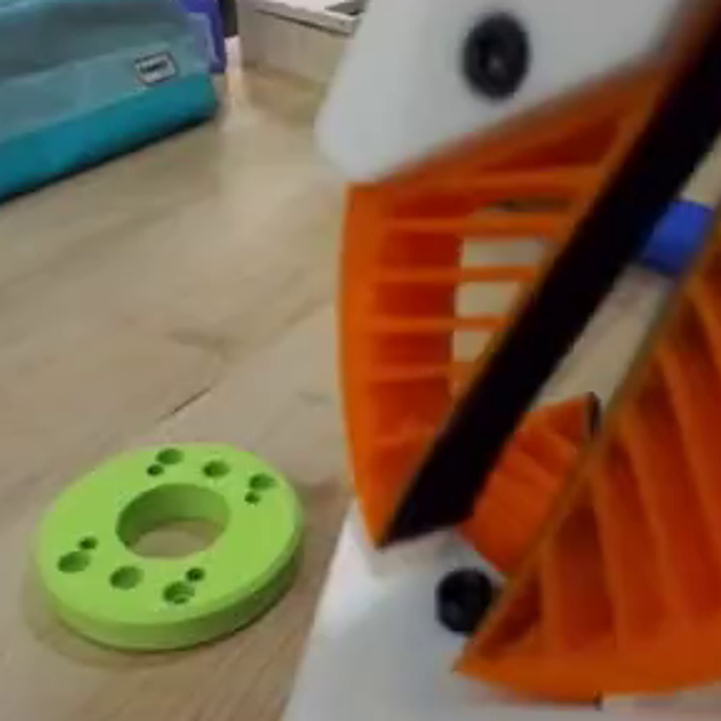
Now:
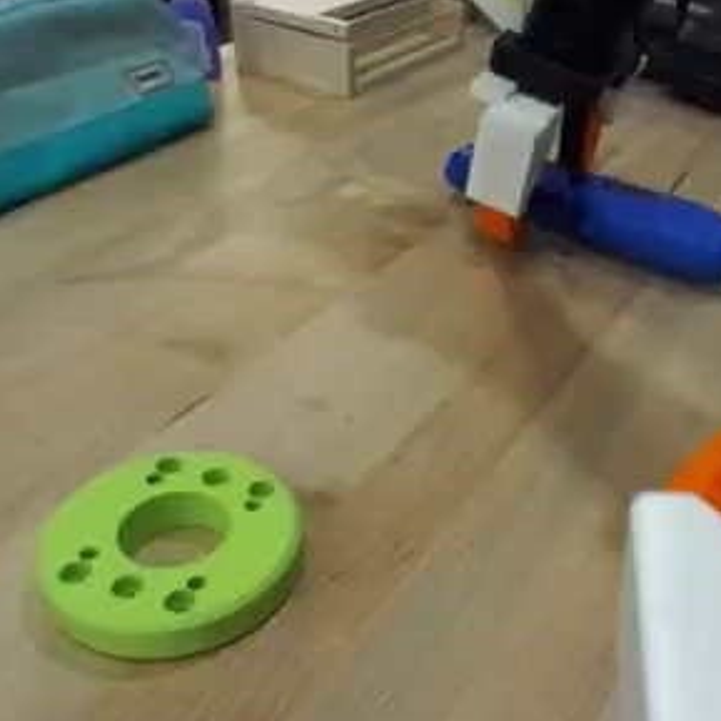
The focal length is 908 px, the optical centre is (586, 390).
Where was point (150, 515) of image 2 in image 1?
[150, 506]
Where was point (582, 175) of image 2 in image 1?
hidden
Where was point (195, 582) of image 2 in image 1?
[194, 574]
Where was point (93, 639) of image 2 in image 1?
[91, 629]
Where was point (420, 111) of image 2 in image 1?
hidden
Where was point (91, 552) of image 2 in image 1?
[90, 542]
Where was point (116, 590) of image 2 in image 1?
[115, 580]
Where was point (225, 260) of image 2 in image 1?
[228, 253]
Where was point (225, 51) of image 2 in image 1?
[231, 43]
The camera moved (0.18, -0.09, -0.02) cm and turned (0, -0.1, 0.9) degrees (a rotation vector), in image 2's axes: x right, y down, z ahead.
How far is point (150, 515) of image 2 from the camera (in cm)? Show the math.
Match in image 1: (150, 506)
Lens distortion: small
Without the rotation = (150, 506) rotated by (0, 0.1, -0.9) degrees = (154, 513)
Parallax in x = 154 - 150 = 4 px, too small to triangulate
Depth by eye: about 34.7 cm
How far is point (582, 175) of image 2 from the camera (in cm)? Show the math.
Match in image 1: hidden, so can't triangulate
Depth by eye: about 57.8 cm
